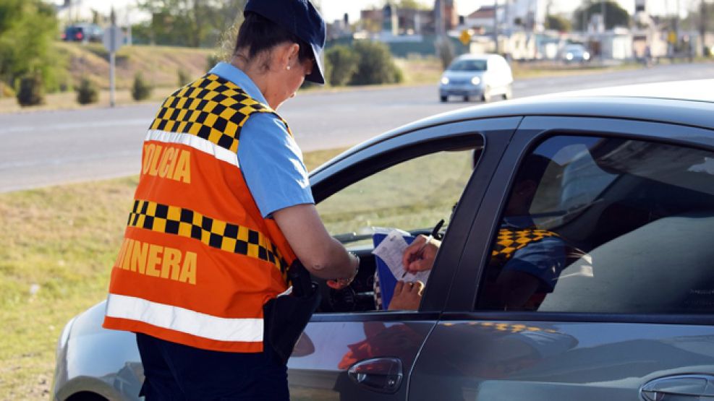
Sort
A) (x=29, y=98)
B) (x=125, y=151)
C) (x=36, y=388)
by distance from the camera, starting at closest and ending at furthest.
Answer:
(x=36, y=388) < (x=125, y=151) < (x=29, y=98)

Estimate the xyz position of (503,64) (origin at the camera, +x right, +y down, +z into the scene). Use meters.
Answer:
(5.17, -4.79, 33.50)

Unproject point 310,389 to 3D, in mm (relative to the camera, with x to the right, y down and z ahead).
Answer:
(-130, 531, 2666)

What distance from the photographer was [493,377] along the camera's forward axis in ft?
7.25

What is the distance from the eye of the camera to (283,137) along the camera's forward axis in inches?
91.7

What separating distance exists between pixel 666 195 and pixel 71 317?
599cm

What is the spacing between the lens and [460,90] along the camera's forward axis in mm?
30266

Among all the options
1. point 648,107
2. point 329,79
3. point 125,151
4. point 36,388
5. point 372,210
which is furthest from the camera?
point 329,79

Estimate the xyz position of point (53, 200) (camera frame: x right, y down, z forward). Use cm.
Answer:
(-343, 0, 1072)

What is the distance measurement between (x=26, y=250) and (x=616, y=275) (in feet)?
25.6

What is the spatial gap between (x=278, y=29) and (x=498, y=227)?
2.49 ft

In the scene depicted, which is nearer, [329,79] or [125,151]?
[125,151]

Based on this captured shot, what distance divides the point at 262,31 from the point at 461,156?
11809 millimetres

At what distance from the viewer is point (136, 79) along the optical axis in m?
35.1

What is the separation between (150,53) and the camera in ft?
242

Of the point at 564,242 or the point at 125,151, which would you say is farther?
the point at 125,151

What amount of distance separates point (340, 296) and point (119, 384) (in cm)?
79

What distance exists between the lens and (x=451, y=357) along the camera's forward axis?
2.31m

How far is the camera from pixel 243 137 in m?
2.30

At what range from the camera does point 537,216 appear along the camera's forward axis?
2512 millimetres

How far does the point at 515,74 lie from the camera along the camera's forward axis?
5997 centimetres

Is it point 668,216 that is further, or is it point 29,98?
point 29,98

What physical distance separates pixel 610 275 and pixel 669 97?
45cm
